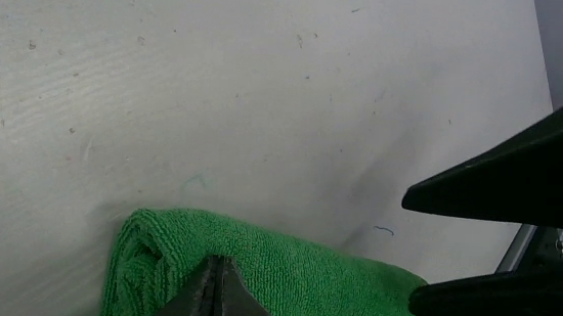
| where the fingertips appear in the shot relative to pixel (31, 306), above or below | Above. |
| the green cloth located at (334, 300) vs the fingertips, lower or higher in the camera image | Lower. |
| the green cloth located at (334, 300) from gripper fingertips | 0.054m. |
